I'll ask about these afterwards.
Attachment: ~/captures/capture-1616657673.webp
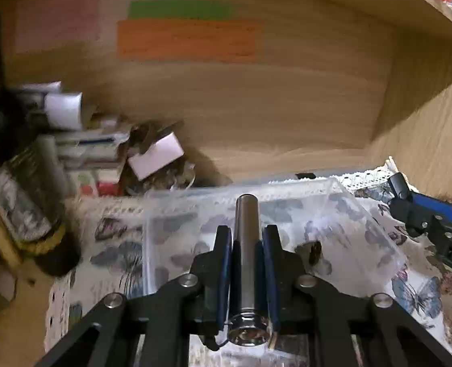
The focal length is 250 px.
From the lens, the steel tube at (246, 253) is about 10.9 centimetres away.
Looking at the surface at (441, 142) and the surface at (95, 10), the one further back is the surface at (441, 142).
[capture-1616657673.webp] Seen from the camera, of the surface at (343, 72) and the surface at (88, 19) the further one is the surface at (343, 72).
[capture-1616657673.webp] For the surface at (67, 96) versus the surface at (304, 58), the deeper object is the surface at (304, 58).
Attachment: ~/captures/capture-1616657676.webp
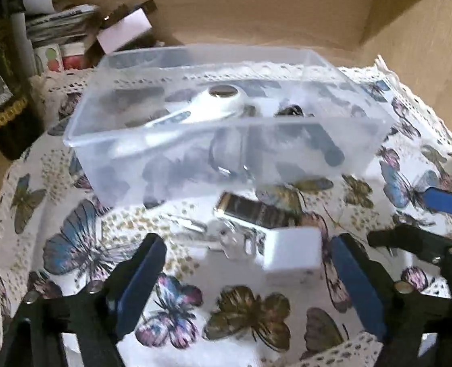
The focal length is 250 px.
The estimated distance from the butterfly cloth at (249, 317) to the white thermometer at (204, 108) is 18.9 centimetres.
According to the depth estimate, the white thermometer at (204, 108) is 23.7 centimetres from the camera.
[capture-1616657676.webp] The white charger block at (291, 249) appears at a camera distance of 14.5 centimetres.
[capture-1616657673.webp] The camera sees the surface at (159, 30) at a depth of 29.2 centimetres.
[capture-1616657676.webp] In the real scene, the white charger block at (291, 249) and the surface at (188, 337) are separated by 8.5 centimetres, point to point.
